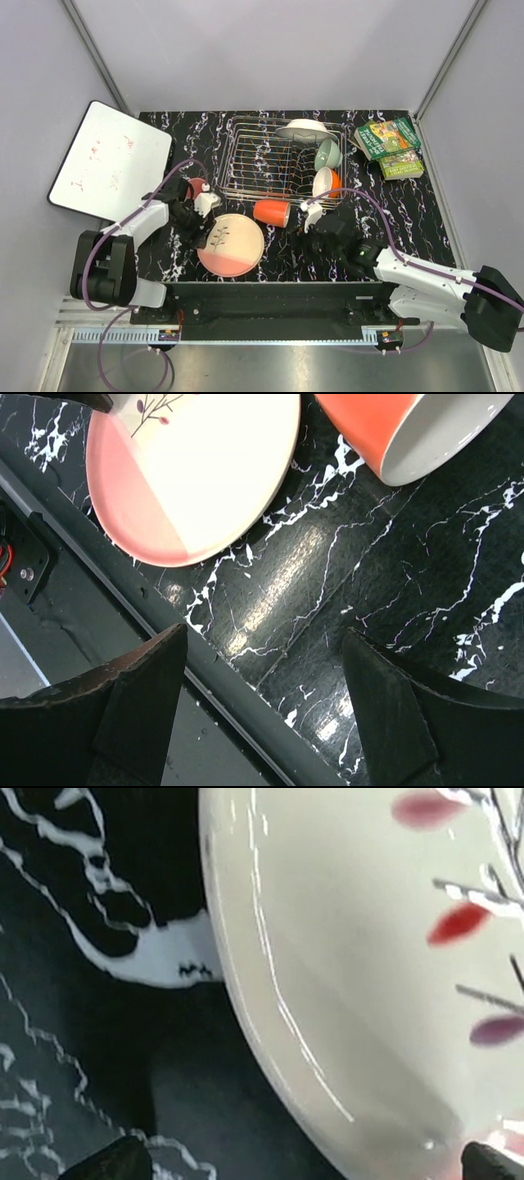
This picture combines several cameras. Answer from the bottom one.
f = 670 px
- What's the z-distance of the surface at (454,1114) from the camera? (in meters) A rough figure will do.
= 0.15
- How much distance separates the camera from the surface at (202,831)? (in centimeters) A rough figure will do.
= 12
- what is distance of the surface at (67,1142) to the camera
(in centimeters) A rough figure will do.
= 15
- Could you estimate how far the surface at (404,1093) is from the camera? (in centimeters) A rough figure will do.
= 14
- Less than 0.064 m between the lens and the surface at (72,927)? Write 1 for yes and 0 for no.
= 0
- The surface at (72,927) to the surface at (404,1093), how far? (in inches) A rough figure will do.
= 3
